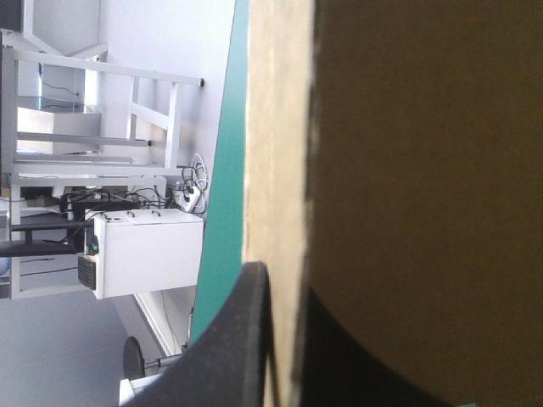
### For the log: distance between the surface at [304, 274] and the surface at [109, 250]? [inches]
113.7 in

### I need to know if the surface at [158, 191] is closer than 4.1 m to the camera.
Yes

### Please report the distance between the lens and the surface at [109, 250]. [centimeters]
275.0 cm

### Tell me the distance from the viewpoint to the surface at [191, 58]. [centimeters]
293.9 cm

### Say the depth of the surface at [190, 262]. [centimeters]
301.2 cm

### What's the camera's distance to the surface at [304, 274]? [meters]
0.094 m

